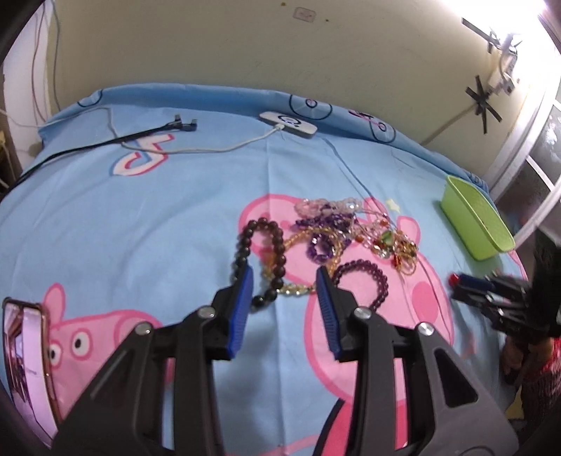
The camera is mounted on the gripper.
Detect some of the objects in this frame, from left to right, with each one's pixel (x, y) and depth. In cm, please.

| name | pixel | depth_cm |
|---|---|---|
| black cable | [177, 124] | 26.5 |
| dark brown bead bracelet | [258, 301] | 14.0 |
| multicolored bead bracelet | [288, 289] | 15.6 |

